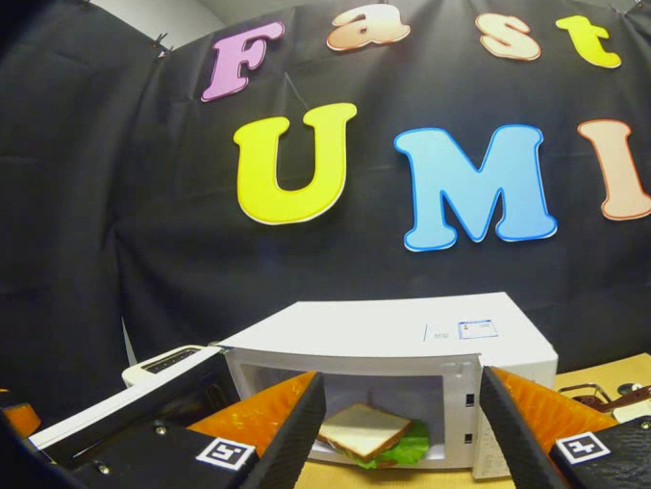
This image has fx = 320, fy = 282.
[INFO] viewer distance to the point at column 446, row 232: 23.9 in
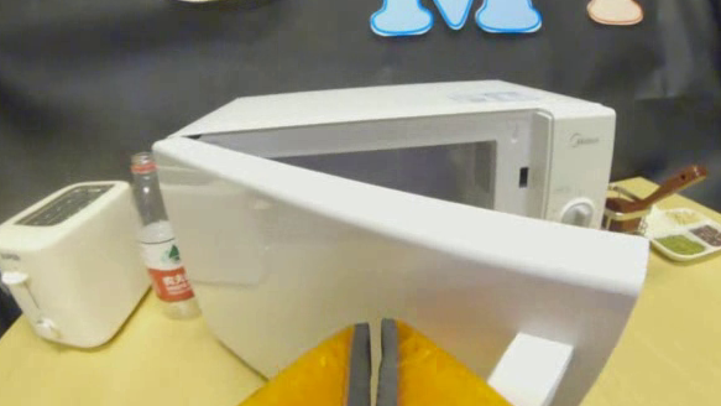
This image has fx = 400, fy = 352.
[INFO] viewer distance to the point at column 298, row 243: 7.5 in
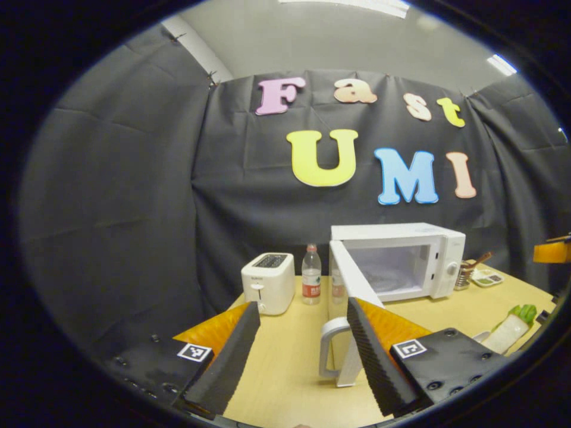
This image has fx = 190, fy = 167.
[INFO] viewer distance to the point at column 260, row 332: 17.0 in
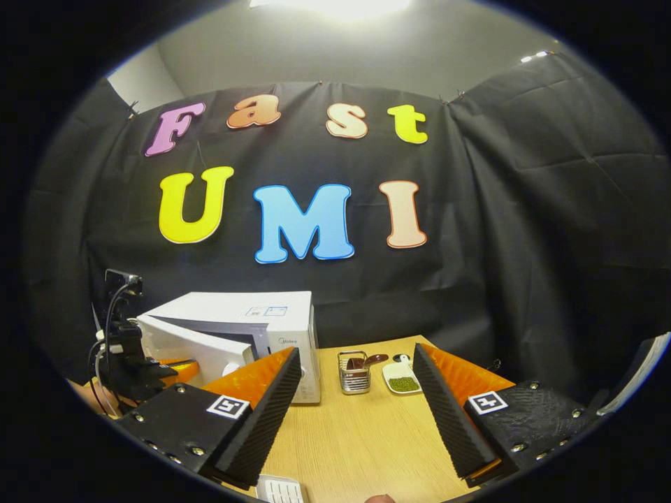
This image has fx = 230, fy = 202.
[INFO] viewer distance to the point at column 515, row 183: 24.1 in
